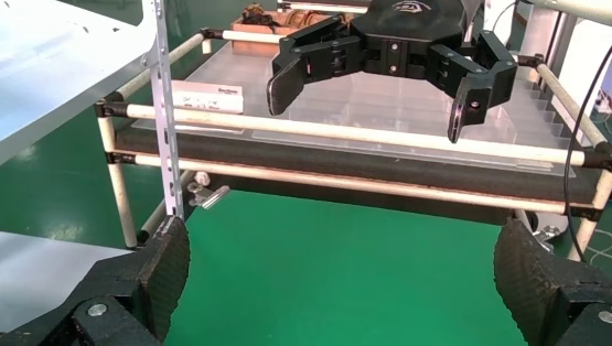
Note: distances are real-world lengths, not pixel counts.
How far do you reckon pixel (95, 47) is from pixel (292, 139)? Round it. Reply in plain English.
The real-world distance between pixel (95, 47) and pixel (292, 139) is approximately 0.50 meters.

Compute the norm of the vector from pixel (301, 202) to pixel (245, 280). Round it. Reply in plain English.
The straight-line distance between pixel (301, 202) and pixel (245, 280) is 0.23 meters.

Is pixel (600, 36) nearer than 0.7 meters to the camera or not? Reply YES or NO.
NO

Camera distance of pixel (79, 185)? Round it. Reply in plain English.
Pixel (79, 185) is at a depth of 2.33 meters.

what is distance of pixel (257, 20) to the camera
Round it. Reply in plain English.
Looking through the camera, pixel (257, 20) is about 1.85 meters away.

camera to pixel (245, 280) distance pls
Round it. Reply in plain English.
The distance from the camera to pixel (245, 280) is 0.68 meters.

